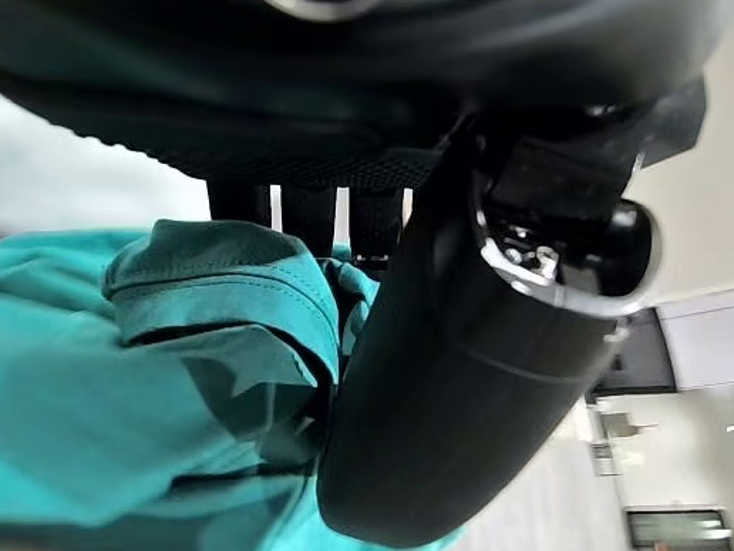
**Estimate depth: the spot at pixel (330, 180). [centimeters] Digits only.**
9.4

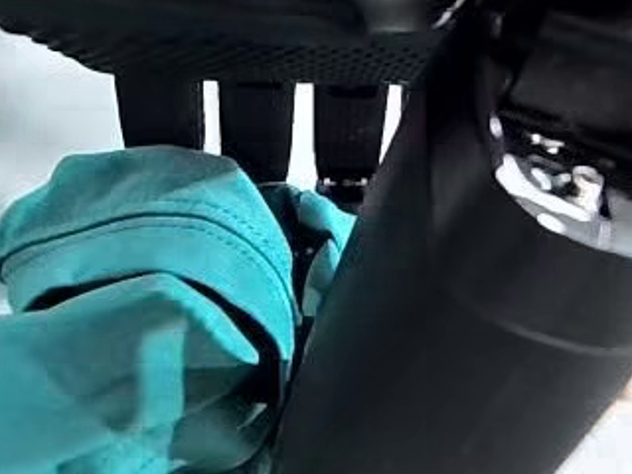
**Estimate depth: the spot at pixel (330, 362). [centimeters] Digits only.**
8.8

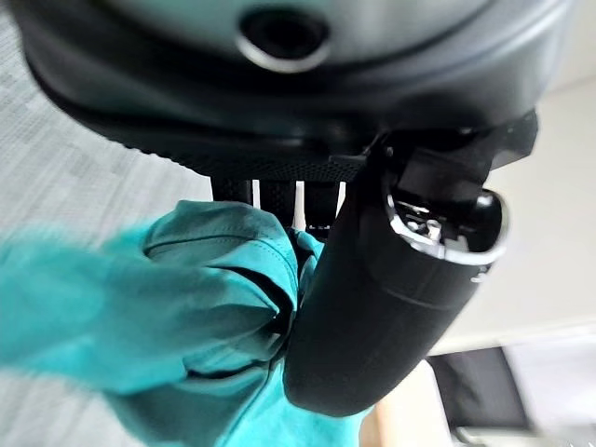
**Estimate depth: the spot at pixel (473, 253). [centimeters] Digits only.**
6.4

